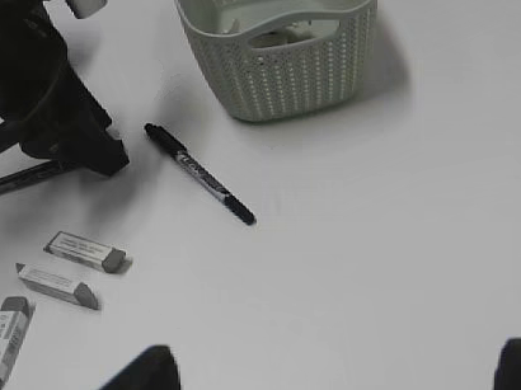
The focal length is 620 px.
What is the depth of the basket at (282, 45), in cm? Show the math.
Real span: about 13.7 cm
Opposite edges: (193, 50), (370, 50)
Span in the image = 370 - 193 = 177 px
Depth = focal length * real span / span in the image = 620 * 13.7 / 177 = 48.0 cm
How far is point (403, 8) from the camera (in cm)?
60.4
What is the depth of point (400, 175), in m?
0.471
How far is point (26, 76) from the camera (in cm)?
38.7
